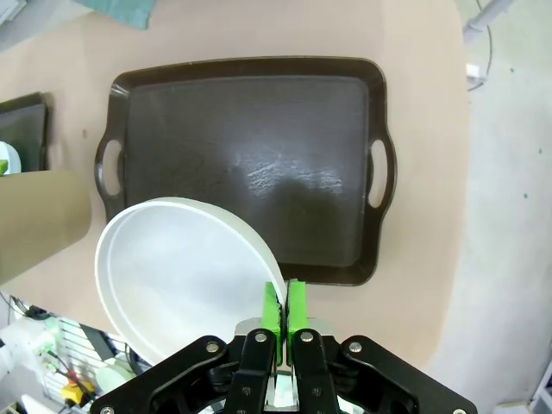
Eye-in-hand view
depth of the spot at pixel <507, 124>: 1.140 meters
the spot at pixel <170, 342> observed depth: 0.180 meters
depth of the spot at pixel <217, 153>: 0.416 meters
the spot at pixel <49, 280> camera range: 0.508 meters
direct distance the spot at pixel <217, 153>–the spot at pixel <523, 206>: 1.488 meters
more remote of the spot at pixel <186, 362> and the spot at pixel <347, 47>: the spot at pixel <347, 47>
